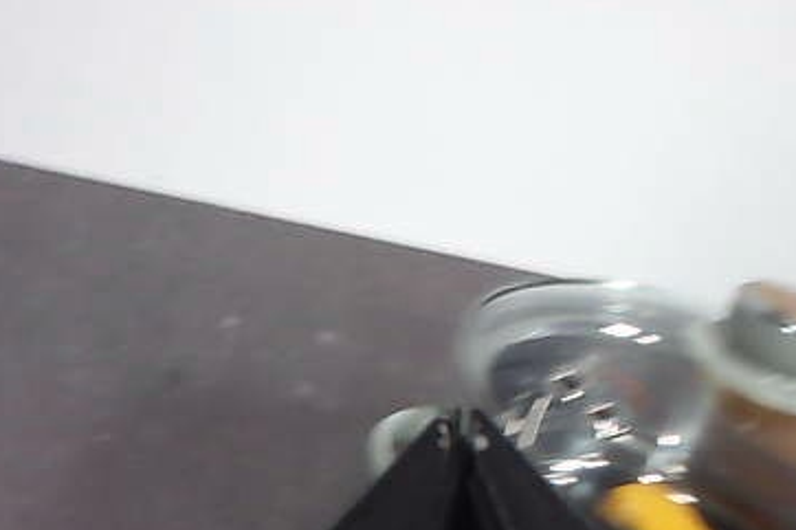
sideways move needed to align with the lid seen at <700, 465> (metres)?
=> Best guess: 0.119 m to the right.
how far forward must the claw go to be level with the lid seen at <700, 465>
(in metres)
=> 0.311 m from the fingertips.
